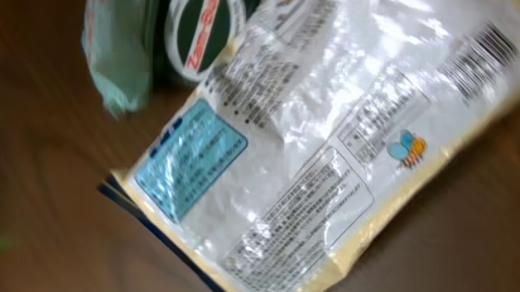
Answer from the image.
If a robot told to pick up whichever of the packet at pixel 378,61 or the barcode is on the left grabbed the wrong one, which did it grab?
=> The barcode
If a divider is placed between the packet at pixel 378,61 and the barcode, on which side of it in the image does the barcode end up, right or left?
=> Right
